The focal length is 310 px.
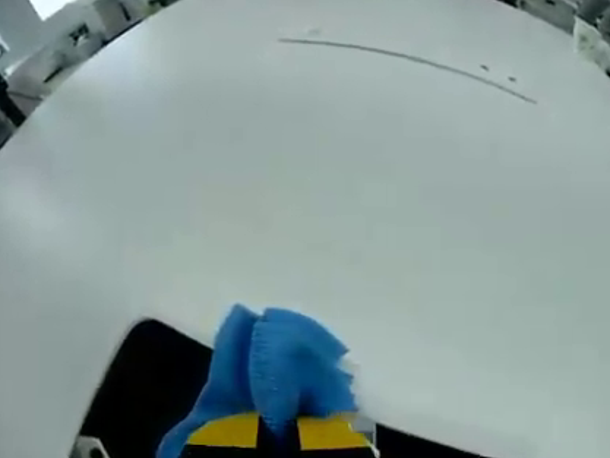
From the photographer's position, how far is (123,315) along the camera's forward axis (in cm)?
15.5

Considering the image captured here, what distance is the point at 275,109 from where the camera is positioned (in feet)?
0.800

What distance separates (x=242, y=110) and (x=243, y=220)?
0.118 m

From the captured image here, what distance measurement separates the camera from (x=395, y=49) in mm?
303

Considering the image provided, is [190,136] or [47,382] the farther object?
[190,136]

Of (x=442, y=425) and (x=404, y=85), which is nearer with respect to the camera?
(x=442, y=425)

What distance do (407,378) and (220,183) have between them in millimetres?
164

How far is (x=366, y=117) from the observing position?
0.752 feet

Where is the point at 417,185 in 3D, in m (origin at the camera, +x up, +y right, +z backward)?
(0.030, 0.073, -0.189)

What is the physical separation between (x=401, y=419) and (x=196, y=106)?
0.288 metres

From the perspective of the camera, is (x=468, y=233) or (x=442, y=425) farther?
(x=468, y=233)

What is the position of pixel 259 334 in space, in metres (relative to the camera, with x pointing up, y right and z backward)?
(-0.037, -0.016, -0.105)

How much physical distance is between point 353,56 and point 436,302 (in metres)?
0.265

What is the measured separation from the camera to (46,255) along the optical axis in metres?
0.188

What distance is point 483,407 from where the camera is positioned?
115 millimetres

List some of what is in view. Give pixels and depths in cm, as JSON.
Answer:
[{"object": "cloth", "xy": [275, 365], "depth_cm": 9.8}]

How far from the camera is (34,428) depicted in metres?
0.112

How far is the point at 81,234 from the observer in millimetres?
194
